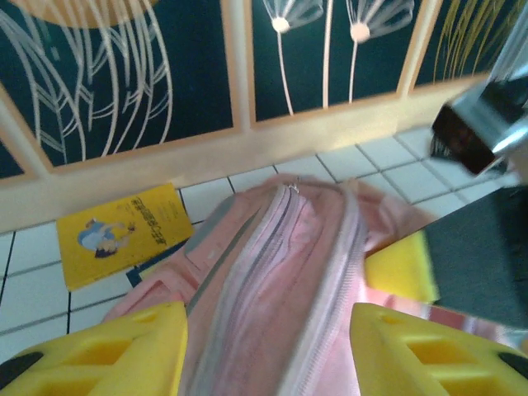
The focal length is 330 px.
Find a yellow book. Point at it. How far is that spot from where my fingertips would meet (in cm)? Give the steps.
Where the fingertips would meet: pixel (267, 318), depth ≈ 9.4 cm
Yellow book: pixel (119, 234), depth ≈ 55.3 cm
Forward = object depth − fingertip depth = 55.3 − 9.4 = 45.9 cm
Right of the fingertips ≈ -24.5 cm
Down from the fingertips ≈ 2.5 cm
Total distance = √(forward² + right² + down²) = √(45.9² + (-24.5)² + 2.5²) = 52.1 cm
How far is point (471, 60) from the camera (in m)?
0.682
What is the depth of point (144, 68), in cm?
47.4
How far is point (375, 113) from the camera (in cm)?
69.2
